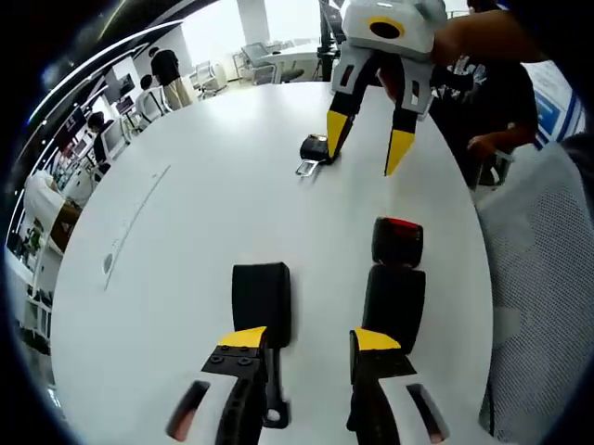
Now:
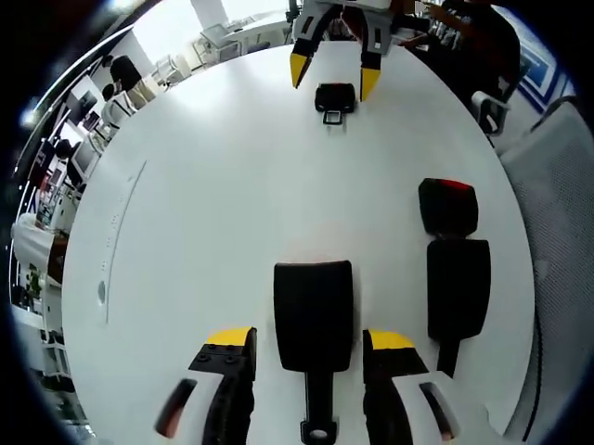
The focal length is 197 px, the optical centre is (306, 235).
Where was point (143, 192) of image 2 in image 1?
[159, 189]
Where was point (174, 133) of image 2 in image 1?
[195, 144]
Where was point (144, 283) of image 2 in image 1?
[144, 262]
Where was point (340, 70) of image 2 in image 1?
hidden
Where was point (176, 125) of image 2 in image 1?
[198, 137]
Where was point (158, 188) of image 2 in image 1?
[173, 189]
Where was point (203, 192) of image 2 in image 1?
[209, 200]
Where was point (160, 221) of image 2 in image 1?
[169, 215]
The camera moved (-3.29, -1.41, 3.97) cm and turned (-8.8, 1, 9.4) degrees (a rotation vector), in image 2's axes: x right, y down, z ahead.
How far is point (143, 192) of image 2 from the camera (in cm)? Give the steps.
In image 1: (159, 189)
Lens distortion: too large to triangulate
Depth ≈ 23.2 cm
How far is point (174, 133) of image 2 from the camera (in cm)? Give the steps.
In image 1: (195, 144)
Lens distortion: too large to triangulate
Depth ≈ 27.4 cm
